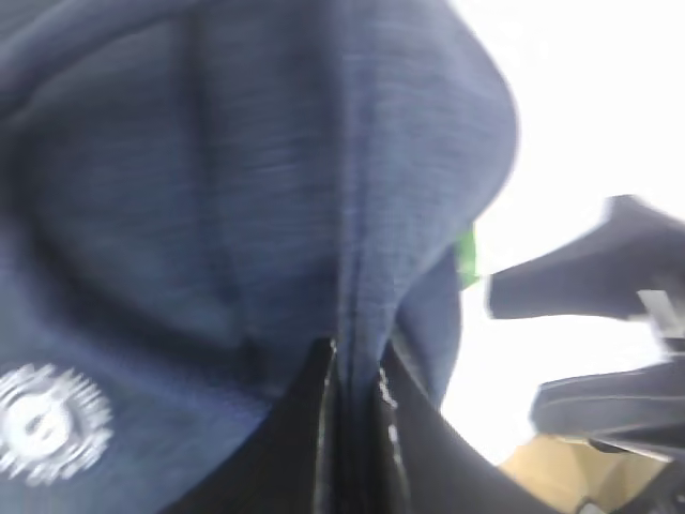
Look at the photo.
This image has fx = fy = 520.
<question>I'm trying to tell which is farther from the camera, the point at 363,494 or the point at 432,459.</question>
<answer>The point at 363,494</answer>
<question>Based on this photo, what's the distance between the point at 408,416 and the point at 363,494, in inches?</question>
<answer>1.0 in</answer>
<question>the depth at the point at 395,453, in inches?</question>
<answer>2.9 in</answer>
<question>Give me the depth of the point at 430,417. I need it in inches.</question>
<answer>3.3 in</answer>
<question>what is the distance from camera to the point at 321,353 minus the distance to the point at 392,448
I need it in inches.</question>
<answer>1.2 in</answer>
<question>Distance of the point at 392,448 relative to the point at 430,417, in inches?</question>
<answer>0.4 in</answer>
